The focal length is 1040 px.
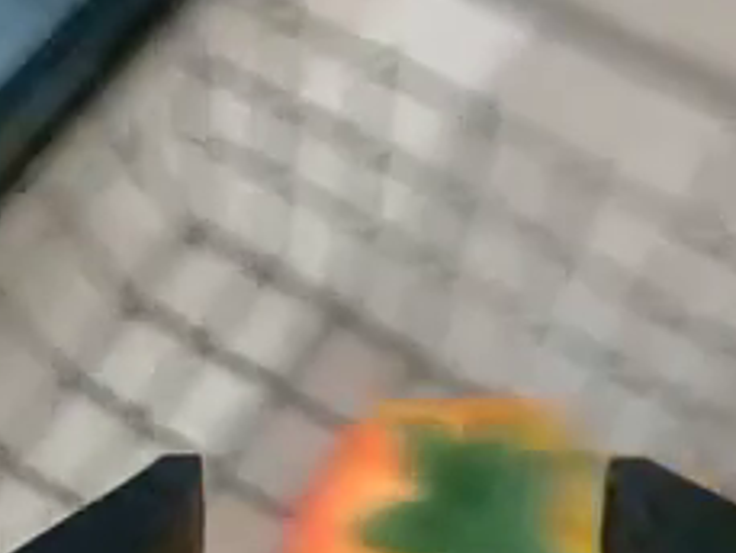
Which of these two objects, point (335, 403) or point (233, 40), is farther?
point (233, 40)

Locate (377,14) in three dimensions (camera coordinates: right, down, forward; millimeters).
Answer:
(2, -84, 339)

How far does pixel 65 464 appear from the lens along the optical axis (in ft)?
0.88

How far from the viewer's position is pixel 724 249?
29.9 cm

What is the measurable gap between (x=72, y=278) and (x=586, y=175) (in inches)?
6.01

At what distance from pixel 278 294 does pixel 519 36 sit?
0.380 feet

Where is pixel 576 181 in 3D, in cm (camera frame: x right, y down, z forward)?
(6.1, -2.7, 30.9)

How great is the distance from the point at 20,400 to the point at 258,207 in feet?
0.28

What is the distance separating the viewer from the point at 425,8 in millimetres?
340

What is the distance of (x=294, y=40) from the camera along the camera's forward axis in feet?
1.10

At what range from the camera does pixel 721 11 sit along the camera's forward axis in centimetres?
33.7

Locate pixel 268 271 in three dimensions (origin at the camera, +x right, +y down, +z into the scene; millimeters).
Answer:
(-29, -1, 296)

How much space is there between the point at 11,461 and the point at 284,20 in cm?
16.2

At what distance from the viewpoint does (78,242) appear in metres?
0.30

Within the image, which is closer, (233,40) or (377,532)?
(377,532)

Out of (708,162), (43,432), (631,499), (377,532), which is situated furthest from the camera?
(708,162)

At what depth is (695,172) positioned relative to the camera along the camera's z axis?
31.0 cm

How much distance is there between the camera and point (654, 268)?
29.6cm

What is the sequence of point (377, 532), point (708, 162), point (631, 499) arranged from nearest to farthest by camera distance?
point (631, 499), point (377, 532), point (708, 162)

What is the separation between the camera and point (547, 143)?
1.034 feet

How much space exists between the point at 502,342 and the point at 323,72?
0.10 meters

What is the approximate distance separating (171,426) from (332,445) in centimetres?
4.3

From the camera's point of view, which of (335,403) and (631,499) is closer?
(631,499)
